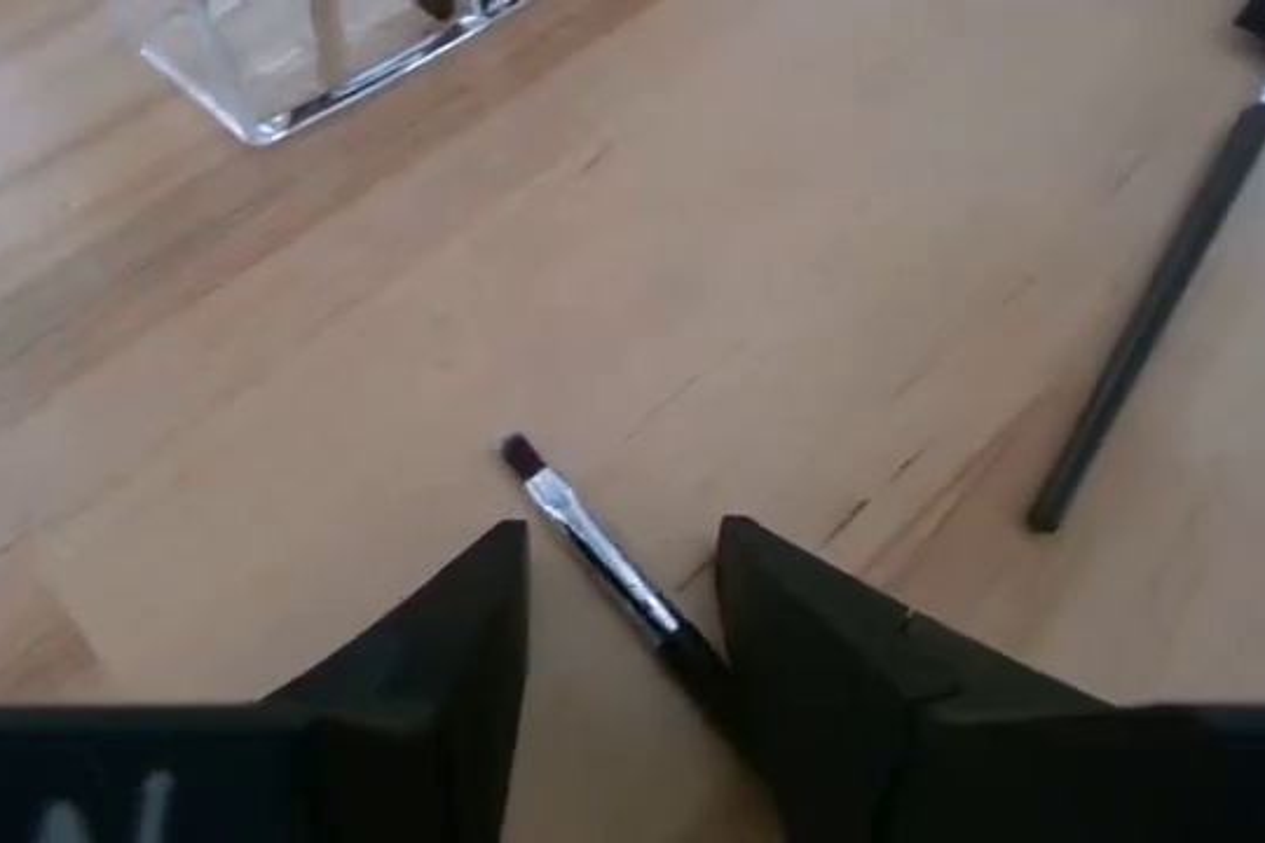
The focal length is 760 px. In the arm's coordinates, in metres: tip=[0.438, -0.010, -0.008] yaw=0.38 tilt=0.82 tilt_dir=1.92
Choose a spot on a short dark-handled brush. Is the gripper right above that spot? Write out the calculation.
Short dark-handled brush: pixel (607, 563)
Going straight down, the gripper lands at: (629, 560)
Error right in the picture ~ -0.004 m
Error up in the picture ~ -0.002 m
Picture right, in the arm's axes = (cos(yaw), sin(yaw)) = (cos(0.38), sin(0.38)) = (0.929, 0.371)
Picture up, in the arm's axes = (-sin(yaw), cos(yaw)) = (-0.371, 0.929)
Move = error right * picture right + error up * picture up = -0.004 * (0.929, 0.371) + (-0.002) * (-0.371, 0.929) = (-0.003, -0.003) m
Target = tip + move = (0.438, -0.010) + (-0.003, -0.003) = (0.435, -0.013) m
Distance to move = sqrt((-0.003)**2 + (-0.003)**2) = 0.004 m
Lined up (within 0.02 m)? 0.004 < 0.02, so yes
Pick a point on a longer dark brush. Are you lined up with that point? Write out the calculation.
Longer dark brush: pixel (1158, 296)
Going straight down, the gripper lands at: (629, 560)
Error right in the picture ~ 0.085 m
Error up in the picture ~ 0.039 m
Picture right, in the arm's axes = (cos(yaw), sin(yaw)) = (cos(0.38), sin(0.38)) = (0.929, 0.371)
Picture up, in the arm's axes = (-sin(yaw), cos(yaw)) = (-0.371, 0.929)
Move = error right * picture right + error up * picture up = 0.085 * (0.929, 0.371) + 0.039 * (-0.371, 0.929) = (0.064, 0.068) m
Target = tip + move = (0.438, -0.010) + (0.064, 0.068) = (0.502, 0.058) m
Distance to move = sqrt(0.064**2 + 0.068**2) = 0.093 m
Lined up (within 0.02 m)? 0.093 >= 0.02, so no
